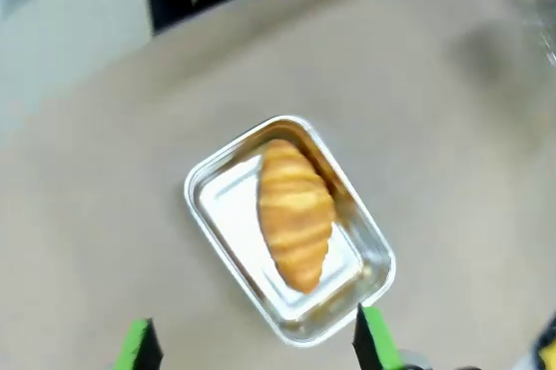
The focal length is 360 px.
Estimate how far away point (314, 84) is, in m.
0.368
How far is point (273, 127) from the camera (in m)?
0.325
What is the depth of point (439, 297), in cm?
37.1
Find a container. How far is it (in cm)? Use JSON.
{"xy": [359, 265], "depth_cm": 36.0}
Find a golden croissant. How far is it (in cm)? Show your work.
Pixel: (297, 212)
Opposite edges: (296, 148), (296, 288)
Span in pixels = 288 - 148 = 140 px
Physical span ≈ 13.1 cm
Depth = focal length × physical span / span in pixels = 360 × 13.1 / 140 = 33.7 cm
